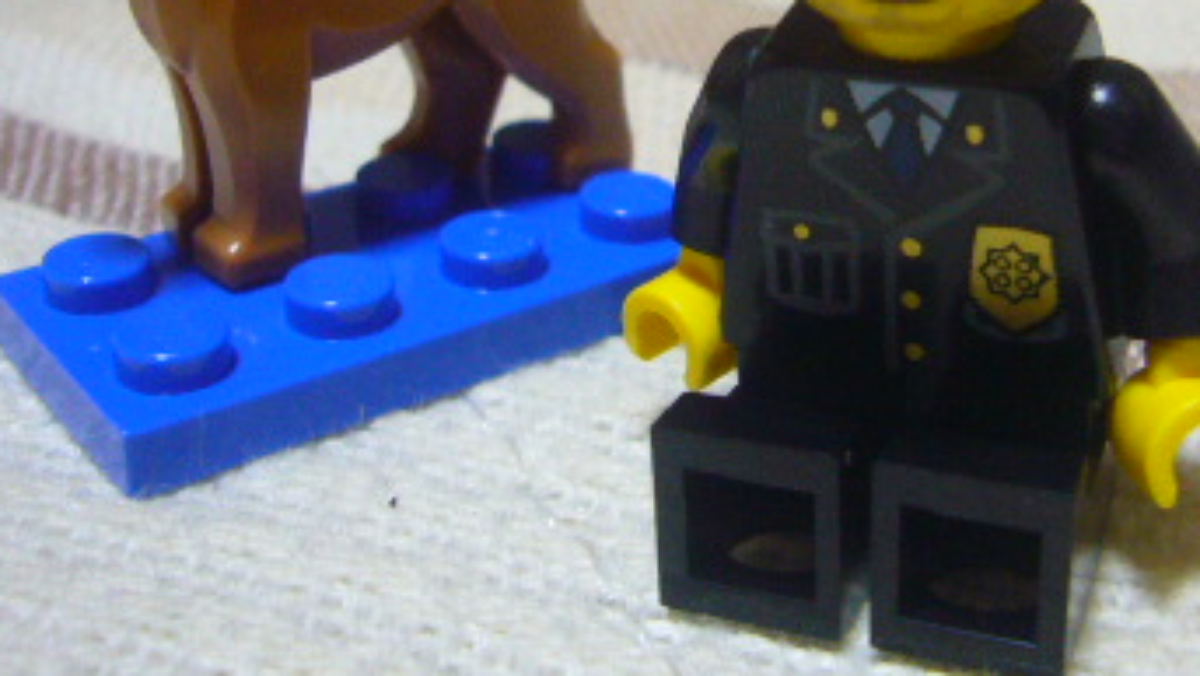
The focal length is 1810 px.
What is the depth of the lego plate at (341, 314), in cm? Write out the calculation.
Edges: (36, 396), (663, 181)
Physical size ≈ 3.2 cm
Apparent size = √((663 − 36)² + (396 − 181)²) = 663 px
Depth = focal length × physical size ÷ apparent size = 1810 × 3.2 ÷ 663 = 8.7 cm
